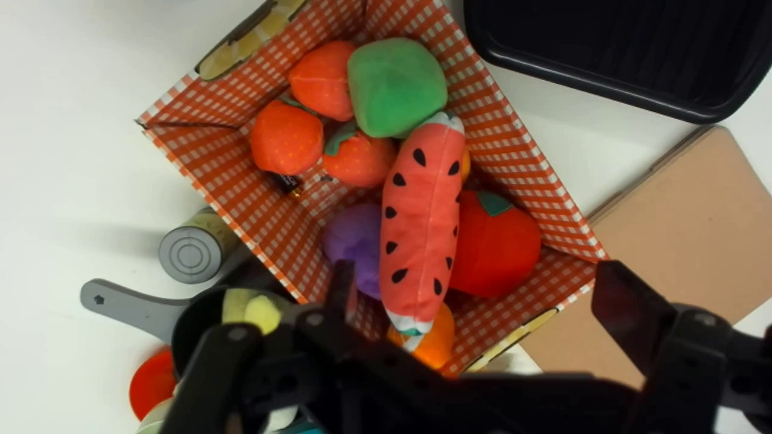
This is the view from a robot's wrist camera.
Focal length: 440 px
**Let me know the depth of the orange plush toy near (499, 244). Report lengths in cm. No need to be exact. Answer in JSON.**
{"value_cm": 30}

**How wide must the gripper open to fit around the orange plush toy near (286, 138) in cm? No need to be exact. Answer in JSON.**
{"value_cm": 5}

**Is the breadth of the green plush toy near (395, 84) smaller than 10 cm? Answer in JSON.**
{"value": true}

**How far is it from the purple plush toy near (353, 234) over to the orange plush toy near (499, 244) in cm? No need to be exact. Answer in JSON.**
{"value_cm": 10}

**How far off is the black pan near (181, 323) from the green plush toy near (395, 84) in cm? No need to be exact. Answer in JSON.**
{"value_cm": 22}

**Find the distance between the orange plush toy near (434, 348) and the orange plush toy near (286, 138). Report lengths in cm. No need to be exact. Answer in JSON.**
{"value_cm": 18}

